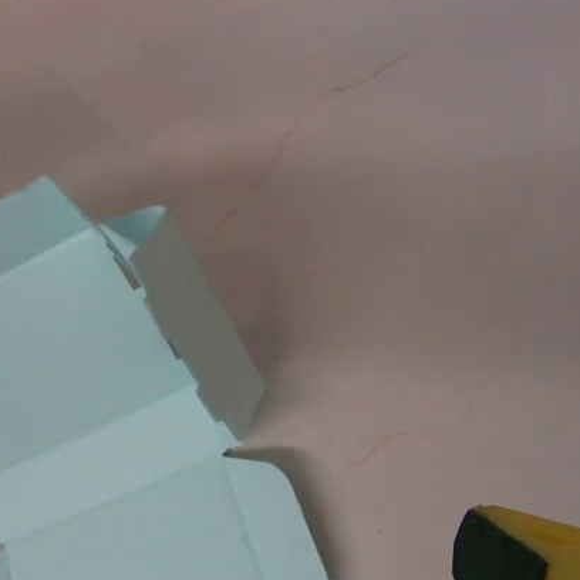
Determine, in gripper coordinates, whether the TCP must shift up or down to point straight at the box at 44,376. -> down
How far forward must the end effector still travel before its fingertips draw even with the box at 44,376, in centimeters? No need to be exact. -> 18 centimeters
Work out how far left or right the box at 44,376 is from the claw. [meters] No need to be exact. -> left 0.09 meters
